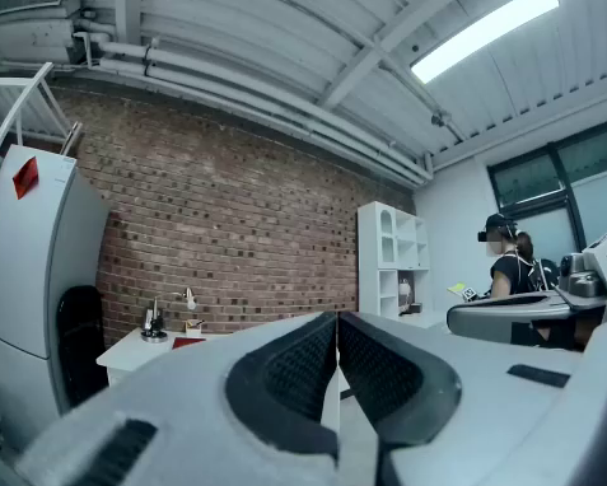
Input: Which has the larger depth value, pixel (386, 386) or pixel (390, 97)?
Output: pixel (390, 97)
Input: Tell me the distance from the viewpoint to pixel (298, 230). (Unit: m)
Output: 1.66
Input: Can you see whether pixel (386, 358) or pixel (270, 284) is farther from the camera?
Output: pixel (270, 284)
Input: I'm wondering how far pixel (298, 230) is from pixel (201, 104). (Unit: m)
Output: 1.42
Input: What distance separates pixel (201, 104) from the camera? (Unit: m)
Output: 1.37
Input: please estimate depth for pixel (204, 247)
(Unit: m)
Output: 1.31
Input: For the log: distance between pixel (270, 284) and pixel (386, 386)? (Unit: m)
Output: 1.47
